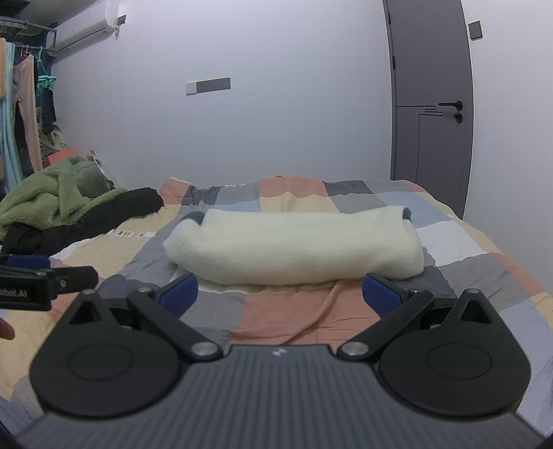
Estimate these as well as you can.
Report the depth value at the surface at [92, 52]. 1546 millimetres
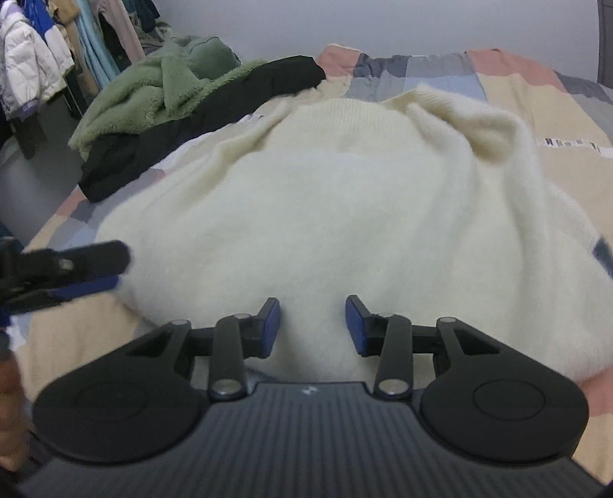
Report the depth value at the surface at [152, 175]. 528 millimetres
